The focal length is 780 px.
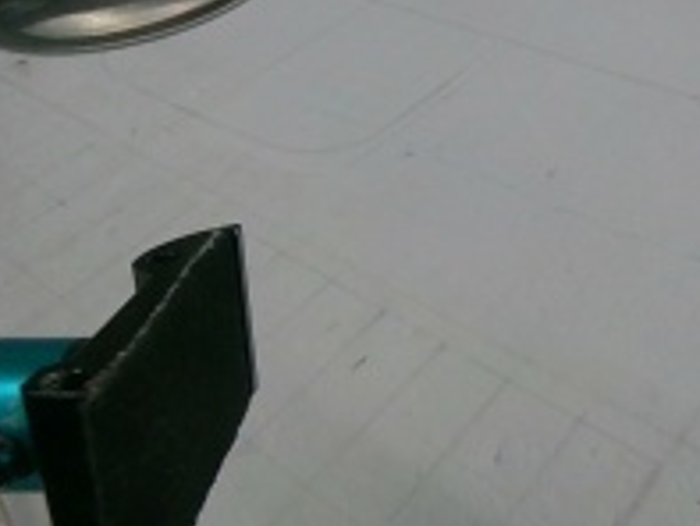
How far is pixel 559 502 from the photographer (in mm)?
158

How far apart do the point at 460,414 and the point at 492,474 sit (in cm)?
1.7

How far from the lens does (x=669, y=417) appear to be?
0.168 metres

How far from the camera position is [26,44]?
340 millimetres

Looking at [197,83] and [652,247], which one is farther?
[197,83]

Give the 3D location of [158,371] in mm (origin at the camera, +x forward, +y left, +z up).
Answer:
(79, 18, -11)

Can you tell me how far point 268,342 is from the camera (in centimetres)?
20.4

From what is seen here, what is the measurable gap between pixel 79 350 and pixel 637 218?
176 mm

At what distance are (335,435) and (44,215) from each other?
13.2 cm

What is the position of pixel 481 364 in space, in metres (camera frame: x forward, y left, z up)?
(0.187, -0.033, -0.025)

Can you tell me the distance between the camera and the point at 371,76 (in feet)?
0.949

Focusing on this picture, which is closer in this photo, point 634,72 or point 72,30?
point 634,72

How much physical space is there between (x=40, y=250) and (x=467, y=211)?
0.128 m

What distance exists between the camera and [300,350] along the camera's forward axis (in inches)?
7.88

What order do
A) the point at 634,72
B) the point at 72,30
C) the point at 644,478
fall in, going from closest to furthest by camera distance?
the point at 644,478 < the point at 634,72 < the point at 72,30

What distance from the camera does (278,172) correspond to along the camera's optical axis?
0.255 m

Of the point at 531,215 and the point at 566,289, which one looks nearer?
the point at 566,289

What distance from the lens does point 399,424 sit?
17.9 centimetres

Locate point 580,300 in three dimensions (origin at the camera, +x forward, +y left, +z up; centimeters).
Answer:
(19.6, -6.0, -1.0)

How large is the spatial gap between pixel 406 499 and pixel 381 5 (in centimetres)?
23.1

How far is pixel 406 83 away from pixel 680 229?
11.8cm

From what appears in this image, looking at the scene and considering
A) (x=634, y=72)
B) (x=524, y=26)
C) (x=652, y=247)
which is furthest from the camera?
(x=524, y=26)

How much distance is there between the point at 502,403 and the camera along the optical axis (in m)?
0.178
